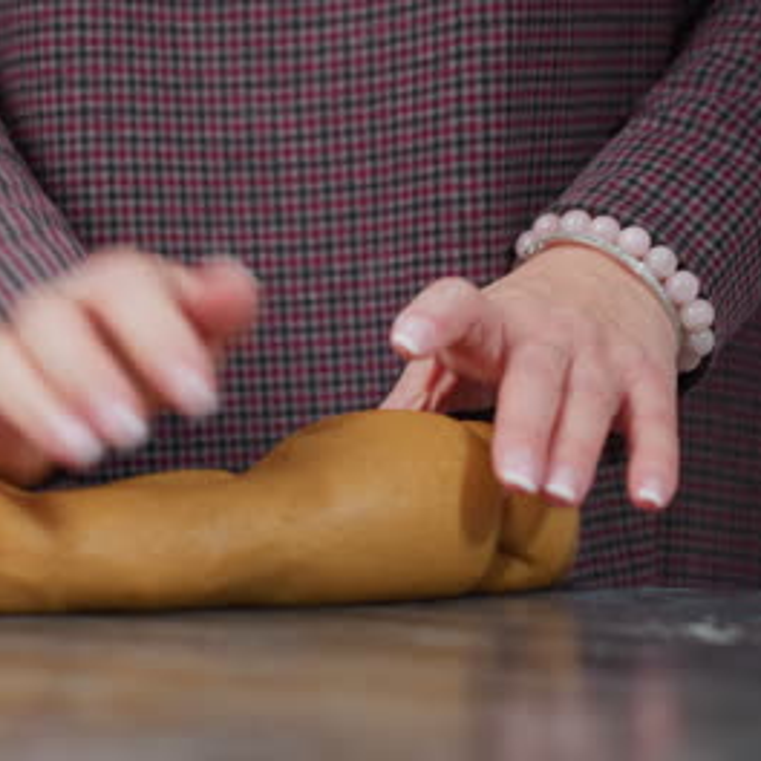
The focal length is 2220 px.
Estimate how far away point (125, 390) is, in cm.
63.6
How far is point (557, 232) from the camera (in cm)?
76.5
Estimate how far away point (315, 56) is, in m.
0.864
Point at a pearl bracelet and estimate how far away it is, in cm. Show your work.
Location: (638, 263)
Edges: (543, 214), (713, 335)
Apparent span = √((713 − 543)² + (335 − 214)²) = 209 px
Actual span ≈ 7.2 cm
Depth = focal length × actual span / apparent span = 2220 × 7.2 / 209 = 76.5 cm
